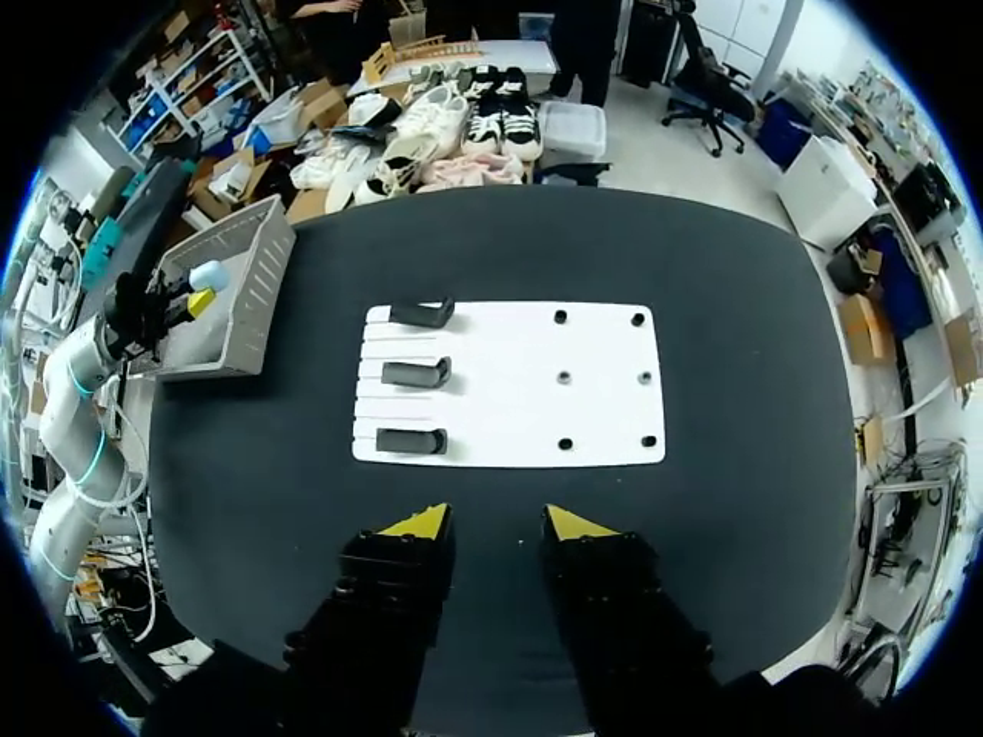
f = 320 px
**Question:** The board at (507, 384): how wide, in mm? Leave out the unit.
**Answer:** 160

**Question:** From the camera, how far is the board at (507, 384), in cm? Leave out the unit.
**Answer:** 29.7

